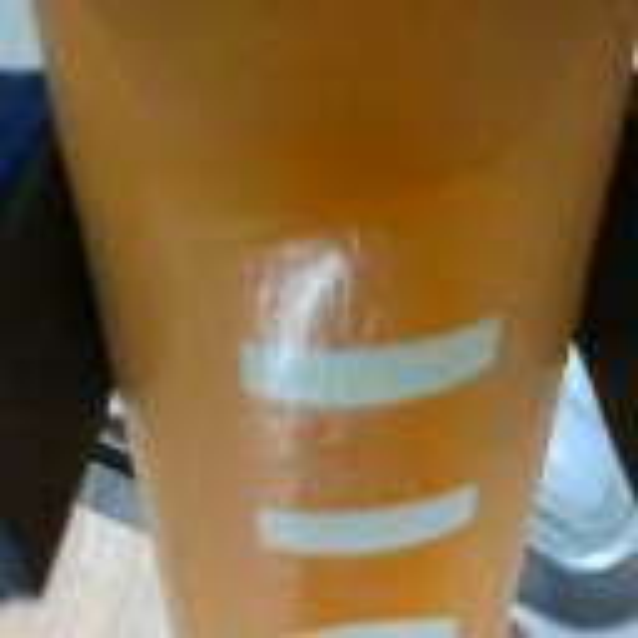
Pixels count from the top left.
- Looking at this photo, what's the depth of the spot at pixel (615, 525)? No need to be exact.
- 188 mm
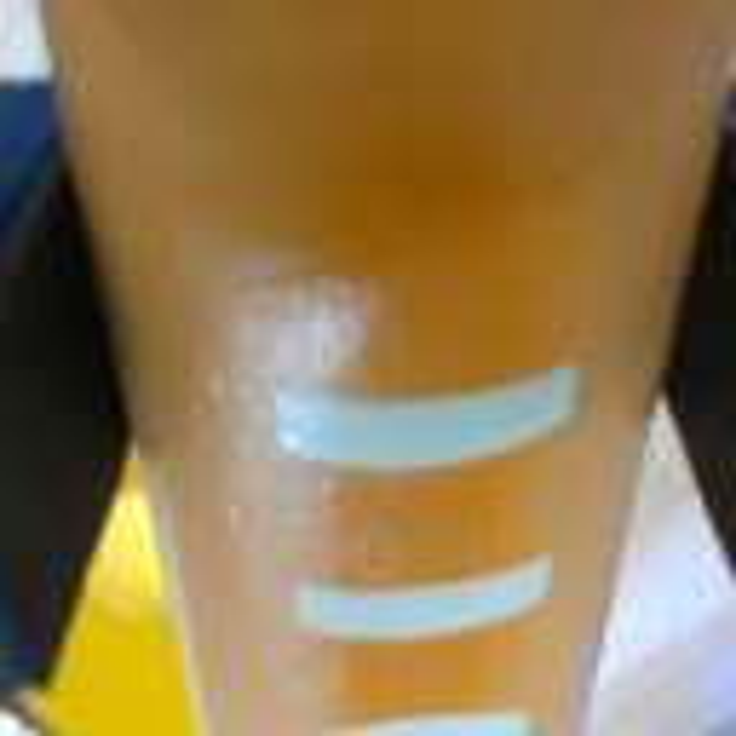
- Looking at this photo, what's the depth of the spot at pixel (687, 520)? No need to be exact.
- 335 mm
